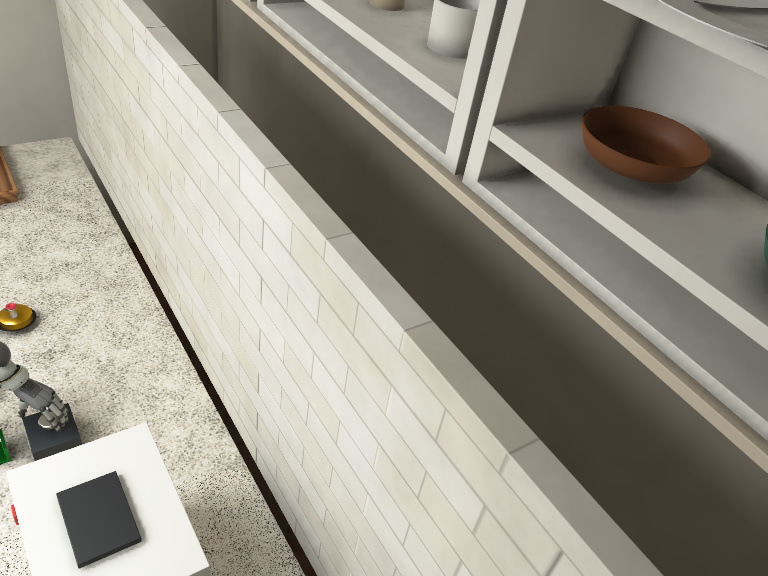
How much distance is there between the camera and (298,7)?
1.58 m

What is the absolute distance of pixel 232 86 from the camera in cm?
328.6

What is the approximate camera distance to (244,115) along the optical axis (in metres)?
1.29

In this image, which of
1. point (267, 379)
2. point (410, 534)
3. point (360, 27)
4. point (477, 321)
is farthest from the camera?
point (477, 321)

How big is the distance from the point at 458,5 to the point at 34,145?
216.0cm

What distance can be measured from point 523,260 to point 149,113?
1.06 meters

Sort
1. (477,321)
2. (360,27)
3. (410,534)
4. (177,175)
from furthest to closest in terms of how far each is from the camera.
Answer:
(477,321)
(177,175)
(360,27)
(410,534)

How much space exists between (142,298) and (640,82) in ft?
5.37

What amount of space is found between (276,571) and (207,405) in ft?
1.71

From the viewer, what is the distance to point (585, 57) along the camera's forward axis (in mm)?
1033

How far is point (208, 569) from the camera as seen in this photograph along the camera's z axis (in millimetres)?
1209

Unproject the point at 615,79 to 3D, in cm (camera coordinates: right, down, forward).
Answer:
(38.5, -34.7, 110.8)

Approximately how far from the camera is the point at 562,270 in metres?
0.96

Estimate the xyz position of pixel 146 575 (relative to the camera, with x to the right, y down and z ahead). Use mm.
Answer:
(-419, 507, 1175)

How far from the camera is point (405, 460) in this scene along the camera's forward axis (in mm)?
993

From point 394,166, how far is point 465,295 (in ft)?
1.67

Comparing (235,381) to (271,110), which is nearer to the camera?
(235,381)

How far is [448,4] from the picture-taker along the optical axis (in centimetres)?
123.0

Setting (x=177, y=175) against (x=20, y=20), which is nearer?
(x=177, y=175)

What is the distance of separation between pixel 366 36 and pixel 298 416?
2.456ft

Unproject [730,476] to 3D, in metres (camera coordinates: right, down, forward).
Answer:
(0.750, 0.408, 1.443)

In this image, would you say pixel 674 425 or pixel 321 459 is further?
pixel 674 425

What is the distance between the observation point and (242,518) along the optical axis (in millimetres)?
1615
